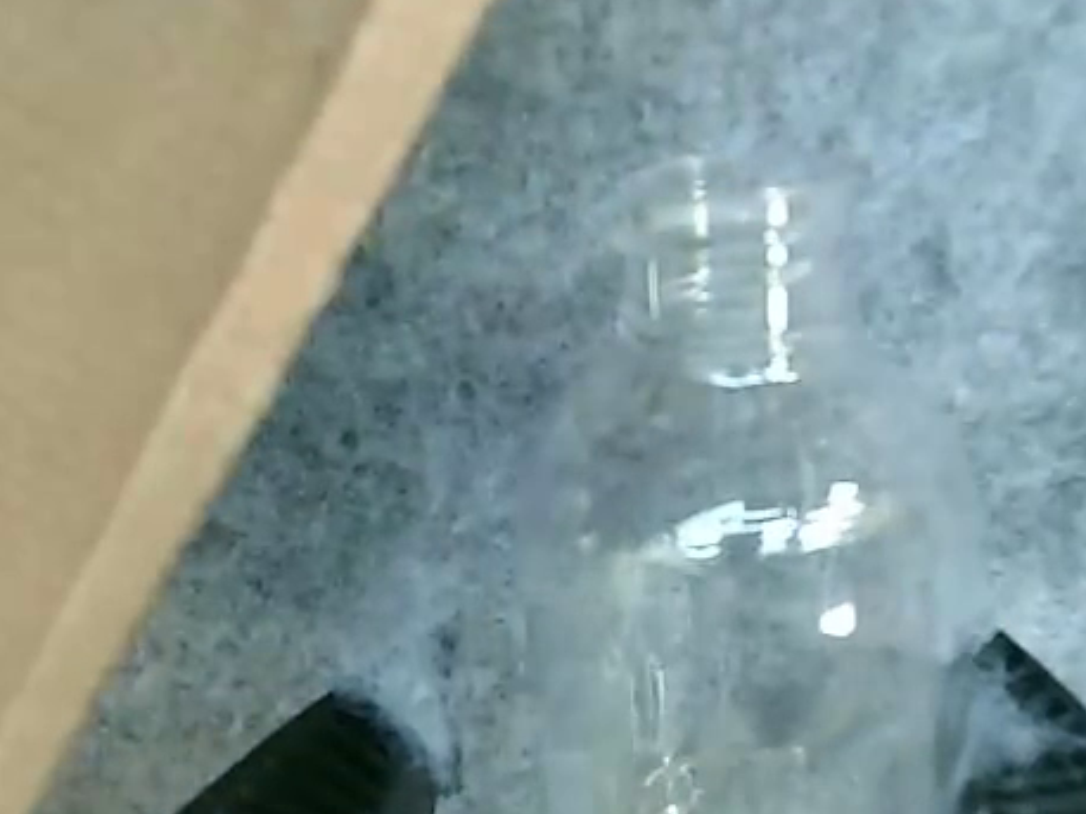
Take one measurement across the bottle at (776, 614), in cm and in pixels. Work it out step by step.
Real span ≈ 5.3 cm
Edge pixels: (529, 614), (982, 614)
Span in pixels = 982 − 529 = 453 px
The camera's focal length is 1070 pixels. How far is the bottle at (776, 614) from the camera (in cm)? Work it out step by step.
Distance from the camera = focal length × real span / span in pixels = 1070 × 5.3 / 453 = 12.5 cm
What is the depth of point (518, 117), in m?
0.103
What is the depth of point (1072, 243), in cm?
10.6
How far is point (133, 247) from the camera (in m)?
0.109
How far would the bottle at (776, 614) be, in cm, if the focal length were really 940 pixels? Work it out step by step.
Distance from the camera = focal length × real span / span in pixels = 940 × 5.3 / 453 = 11.0 cm
